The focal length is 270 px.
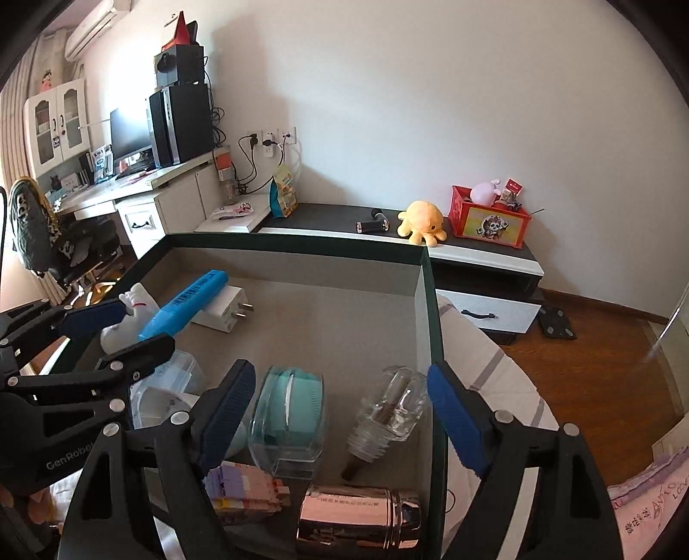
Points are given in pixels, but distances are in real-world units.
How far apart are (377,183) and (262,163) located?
0.564 m

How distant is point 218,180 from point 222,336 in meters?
1.176

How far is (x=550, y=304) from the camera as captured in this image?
1.228m

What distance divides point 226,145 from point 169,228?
560 mm

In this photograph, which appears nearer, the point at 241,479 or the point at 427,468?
the point at 241,479

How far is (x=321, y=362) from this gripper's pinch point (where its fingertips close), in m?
0.071

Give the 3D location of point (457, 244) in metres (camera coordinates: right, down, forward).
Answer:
(0.459, -0.195, 0.951)

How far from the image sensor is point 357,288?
255 mm

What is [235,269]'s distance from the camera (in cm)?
26.5

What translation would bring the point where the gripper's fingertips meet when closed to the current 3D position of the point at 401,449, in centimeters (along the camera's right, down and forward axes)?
(3.7, 6.0, 1.3)

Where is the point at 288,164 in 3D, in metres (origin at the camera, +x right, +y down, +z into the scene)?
(-0.247, -0.627, 1.149)

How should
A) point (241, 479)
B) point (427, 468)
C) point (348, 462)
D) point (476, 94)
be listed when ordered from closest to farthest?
point (241, 479), point (427, 468), point (348, 462), point (476, 94)

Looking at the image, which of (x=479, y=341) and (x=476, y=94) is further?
(x=476, y=94)

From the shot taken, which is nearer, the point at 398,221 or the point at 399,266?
the point at 399,266

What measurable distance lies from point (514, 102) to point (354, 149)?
2.604 feet

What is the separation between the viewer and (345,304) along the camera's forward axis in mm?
244

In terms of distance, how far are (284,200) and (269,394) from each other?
111.6 centimetres

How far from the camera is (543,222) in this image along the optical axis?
1.033 m

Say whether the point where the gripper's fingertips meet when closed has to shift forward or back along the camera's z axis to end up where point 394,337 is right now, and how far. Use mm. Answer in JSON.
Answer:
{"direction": "forward", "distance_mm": 86}

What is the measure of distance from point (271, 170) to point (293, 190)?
174 mm

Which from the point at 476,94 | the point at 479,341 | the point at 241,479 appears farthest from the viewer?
the point at 476,94

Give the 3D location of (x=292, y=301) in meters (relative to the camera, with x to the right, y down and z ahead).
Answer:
(-0.044, 0.006, 0.247)

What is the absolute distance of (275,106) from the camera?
968 mm

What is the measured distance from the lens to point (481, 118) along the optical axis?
832mm

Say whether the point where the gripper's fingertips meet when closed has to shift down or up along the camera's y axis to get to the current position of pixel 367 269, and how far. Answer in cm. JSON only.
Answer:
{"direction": "up", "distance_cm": 5.9}

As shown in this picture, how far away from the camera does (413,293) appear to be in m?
0.246

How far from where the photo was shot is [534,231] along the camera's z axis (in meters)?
1.076
